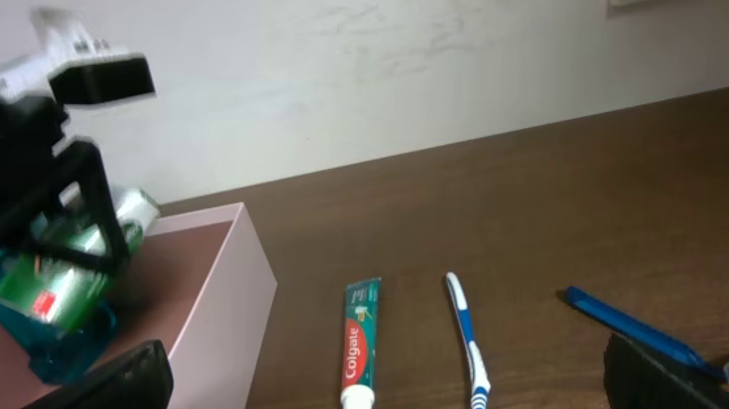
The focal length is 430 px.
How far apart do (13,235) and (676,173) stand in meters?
0.541

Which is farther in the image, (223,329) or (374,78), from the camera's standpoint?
(374,78)

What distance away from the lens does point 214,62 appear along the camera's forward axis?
0.564m

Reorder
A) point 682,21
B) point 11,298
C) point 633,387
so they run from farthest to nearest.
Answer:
1. point 682,21
2. point 11,298
3. point 633,387

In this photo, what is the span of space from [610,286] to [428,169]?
28.6 centimetres

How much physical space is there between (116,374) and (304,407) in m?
0.234

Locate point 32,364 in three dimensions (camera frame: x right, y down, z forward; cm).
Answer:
(-26.1, 12.6, 34.1)

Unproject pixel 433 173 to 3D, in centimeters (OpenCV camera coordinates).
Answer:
(8.9, -4.0, 54.7)

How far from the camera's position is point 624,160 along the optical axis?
0.475 meters

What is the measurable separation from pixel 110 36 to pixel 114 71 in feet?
1.235

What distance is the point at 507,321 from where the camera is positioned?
313 millimetres

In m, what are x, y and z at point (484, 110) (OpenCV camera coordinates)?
(0.168, -0.133, 0.598)

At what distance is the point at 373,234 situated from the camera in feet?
1.497

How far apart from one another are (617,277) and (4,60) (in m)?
0.739

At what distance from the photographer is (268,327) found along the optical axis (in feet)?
1.198

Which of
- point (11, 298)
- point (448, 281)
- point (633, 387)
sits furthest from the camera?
point (448, 281)

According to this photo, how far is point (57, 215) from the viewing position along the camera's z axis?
0.248 metres

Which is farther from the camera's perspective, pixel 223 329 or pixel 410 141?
pixel 410 141

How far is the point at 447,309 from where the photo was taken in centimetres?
33.7

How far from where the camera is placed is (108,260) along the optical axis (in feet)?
0.826

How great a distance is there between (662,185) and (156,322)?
0.509 m

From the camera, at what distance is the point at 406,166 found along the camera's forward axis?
0.585 m

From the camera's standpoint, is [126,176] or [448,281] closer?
[448,281]
